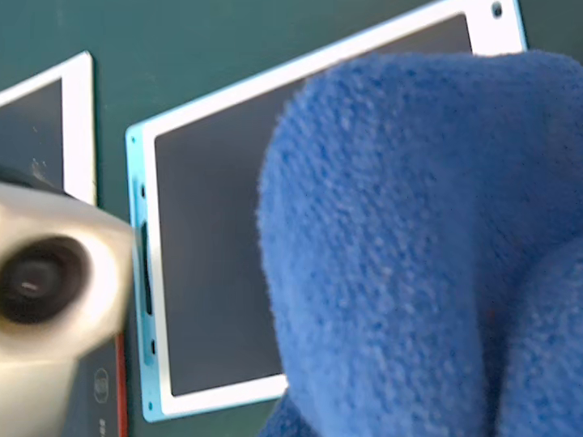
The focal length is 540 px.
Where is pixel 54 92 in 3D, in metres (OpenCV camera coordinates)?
(-0.169, -0.086, 0.511)

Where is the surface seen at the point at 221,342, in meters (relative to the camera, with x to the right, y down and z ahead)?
(-0.040, 0.074, 0.370)

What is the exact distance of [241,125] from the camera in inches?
15.59

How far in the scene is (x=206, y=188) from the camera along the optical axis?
403 millimetres

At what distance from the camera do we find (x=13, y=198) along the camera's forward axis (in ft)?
0.459

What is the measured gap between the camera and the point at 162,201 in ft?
1.391

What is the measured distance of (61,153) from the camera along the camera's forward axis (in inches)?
19.36

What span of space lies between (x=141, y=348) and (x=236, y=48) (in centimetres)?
19.8

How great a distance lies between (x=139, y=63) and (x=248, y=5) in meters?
0.099

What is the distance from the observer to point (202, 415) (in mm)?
367

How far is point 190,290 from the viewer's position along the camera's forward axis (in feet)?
1.291

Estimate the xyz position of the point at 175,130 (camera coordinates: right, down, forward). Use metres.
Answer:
(-0.072, -0.054, 0.430)

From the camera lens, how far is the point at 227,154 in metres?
0.399

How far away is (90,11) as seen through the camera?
0.508 metres
